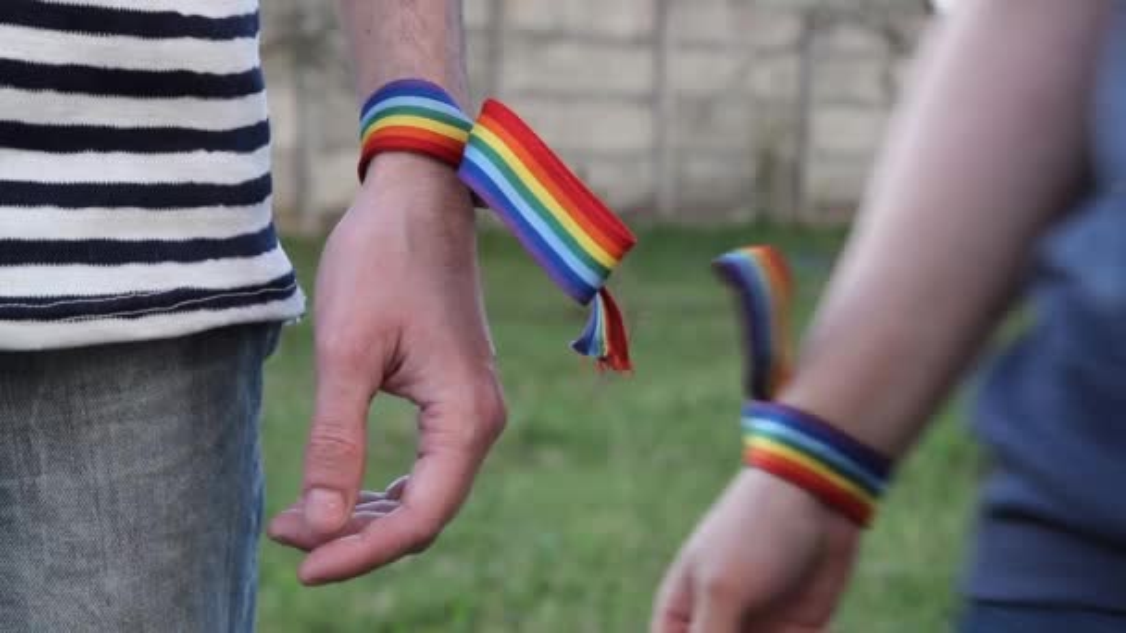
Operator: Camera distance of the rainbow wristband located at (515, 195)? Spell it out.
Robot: One hundred twenty-three centimetres
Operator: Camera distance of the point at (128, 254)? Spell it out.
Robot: One hundred twenty-one centimetres
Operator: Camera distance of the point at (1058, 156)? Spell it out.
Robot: Ninety-eight centimetres
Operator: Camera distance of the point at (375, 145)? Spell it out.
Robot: One hundred twenty-eight centimetres
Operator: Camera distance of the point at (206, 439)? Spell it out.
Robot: One hundred twenty-six centimetres
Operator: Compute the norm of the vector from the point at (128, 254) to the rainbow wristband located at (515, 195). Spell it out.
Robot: Sixteen centimetres
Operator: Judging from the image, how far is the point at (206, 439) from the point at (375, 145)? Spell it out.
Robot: Fifteen centimetres
